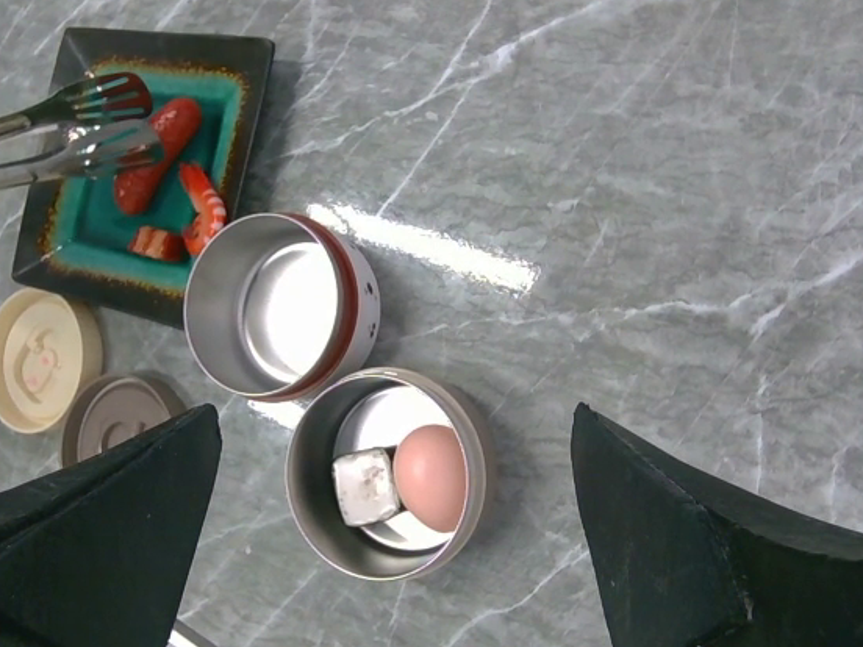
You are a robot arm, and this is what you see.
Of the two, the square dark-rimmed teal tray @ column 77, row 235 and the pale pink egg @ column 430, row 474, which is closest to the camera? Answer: The pale pink egg is nearer.
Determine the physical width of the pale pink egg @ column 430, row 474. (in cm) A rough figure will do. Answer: Maybe 4 cm.
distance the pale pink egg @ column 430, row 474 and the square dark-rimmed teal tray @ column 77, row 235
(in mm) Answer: Somewhere around 356 mm.
